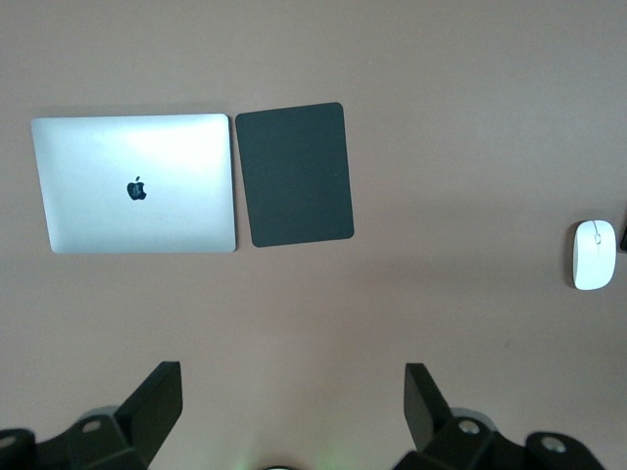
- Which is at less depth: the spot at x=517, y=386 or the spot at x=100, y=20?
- the spot at x=100, y=20
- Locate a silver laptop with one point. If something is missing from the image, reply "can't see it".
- x=138, y=184
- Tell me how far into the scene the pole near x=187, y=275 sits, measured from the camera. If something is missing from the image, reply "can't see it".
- can't see it
